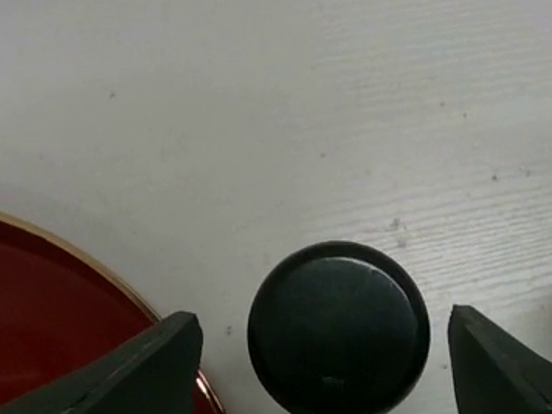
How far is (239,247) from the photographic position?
248mm

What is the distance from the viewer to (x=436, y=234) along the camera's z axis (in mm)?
238

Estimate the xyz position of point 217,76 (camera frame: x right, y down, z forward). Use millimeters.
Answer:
(-24, -55, 266)

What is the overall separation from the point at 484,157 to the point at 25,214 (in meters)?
0.190

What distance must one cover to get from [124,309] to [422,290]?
11.6cm

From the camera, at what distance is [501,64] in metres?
0.251

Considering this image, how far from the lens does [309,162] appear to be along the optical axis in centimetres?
25.2

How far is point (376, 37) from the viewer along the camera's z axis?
0.854 ft

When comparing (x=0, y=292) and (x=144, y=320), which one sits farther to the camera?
(x=0, y=292)

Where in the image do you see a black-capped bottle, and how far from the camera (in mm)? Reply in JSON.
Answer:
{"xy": [338, 332], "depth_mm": 134}

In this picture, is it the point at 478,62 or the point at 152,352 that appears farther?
the point at 478,62

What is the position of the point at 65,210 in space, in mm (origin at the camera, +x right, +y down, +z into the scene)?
(-86, 2, 261)

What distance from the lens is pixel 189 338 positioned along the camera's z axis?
0.140 metres

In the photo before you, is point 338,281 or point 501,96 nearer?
point 338,281

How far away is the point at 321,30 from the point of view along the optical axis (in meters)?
0.264

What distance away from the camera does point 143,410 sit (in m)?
0.108

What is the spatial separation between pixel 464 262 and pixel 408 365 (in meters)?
0.114

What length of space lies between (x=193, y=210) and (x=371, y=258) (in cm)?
12.9
